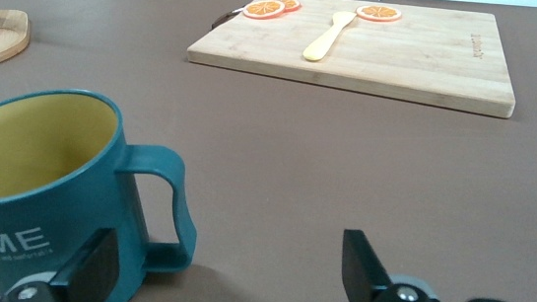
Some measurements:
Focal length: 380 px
| the mug at (35, 171) lateral side | left |
| the mug at (35, 171) camera range | 9 inches |
